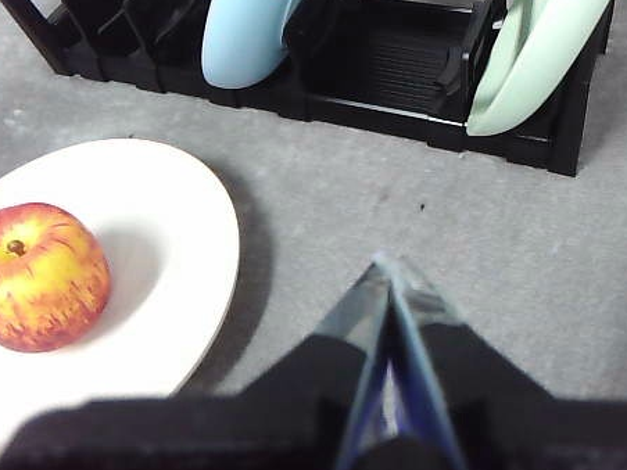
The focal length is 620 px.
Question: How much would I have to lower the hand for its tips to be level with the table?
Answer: The drop is 19.2 cm.

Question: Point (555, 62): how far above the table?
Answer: Its height is 11.6 cm.

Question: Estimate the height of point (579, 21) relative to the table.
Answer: Its height is 13.4 cm.

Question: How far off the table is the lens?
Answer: The camera is at 31.3 cm.

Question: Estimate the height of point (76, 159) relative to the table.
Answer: Its height is 2.5 cm.

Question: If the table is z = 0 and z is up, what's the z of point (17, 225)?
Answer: Its height is 6.8 cm.

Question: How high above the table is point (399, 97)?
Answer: It's 0.0 cm up.

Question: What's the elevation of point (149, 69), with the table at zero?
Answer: Its height is 2.0 cm.

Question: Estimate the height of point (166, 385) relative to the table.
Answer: Its height is 1.8 cm.

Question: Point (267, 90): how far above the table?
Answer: It's 2.1 cm up.

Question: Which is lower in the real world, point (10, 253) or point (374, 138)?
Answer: It's point (374, 138).

